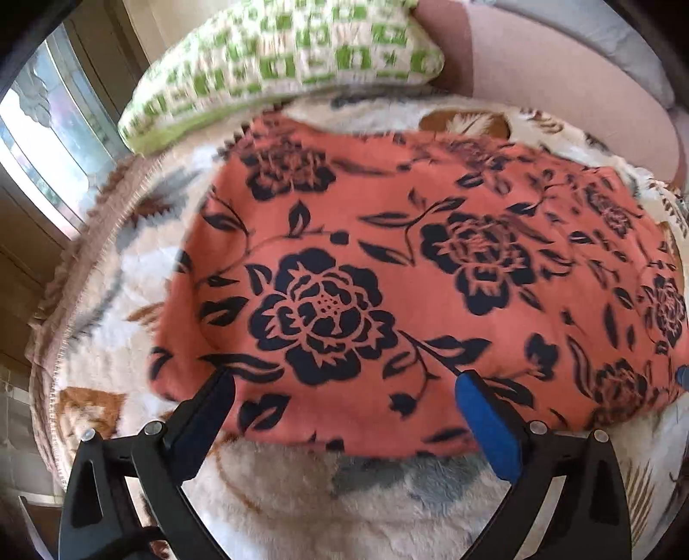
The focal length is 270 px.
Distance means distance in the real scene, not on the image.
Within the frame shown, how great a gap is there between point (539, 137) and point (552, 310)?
0.292 meters

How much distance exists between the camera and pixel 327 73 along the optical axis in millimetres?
250

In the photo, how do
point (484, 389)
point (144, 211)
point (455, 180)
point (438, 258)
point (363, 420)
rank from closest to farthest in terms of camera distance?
point (484, 389) < point (363, 420) < point (438, 258) < point (455, 180) < point (144, 211)

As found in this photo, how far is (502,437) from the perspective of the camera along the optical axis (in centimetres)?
6.5

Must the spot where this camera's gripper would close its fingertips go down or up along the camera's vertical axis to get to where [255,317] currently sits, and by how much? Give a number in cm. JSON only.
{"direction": "up", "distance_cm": 2.3}

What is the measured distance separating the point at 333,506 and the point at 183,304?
0.459ft

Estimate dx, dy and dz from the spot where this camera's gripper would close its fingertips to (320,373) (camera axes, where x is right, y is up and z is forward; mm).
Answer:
(-11, -3, -6)

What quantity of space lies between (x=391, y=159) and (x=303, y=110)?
0.181m

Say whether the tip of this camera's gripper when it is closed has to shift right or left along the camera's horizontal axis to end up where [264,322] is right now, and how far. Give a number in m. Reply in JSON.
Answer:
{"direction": "left", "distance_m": 0.042}

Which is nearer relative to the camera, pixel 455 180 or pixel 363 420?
pixel 363 420

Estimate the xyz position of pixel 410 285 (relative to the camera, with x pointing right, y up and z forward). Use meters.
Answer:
(0.037, 0.005, 0.140)

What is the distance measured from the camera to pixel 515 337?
0.121m

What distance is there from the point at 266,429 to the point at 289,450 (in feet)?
0.064

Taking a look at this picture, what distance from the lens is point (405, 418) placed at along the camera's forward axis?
11.0cm

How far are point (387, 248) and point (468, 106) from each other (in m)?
0.321

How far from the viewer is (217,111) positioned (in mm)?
280

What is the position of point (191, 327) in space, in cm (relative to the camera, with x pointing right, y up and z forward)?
(-8.6, -1.8, 13.4)

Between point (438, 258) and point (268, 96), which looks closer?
point (438, 258)

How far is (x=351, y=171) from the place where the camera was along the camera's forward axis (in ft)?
0.591

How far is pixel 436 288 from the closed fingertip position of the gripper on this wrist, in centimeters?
6.5

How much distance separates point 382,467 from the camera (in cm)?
11.6

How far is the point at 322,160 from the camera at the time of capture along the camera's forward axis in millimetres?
184

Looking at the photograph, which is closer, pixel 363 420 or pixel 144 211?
pixel 363 420

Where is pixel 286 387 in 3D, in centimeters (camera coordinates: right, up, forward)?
(-2.8, -4.5, 12.3)

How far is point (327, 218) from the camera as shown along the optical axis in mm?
163

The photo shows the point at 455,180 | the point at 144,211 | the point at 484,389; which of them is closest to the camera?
the point at 484,389

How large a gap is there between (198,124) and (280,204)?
0.289 meters
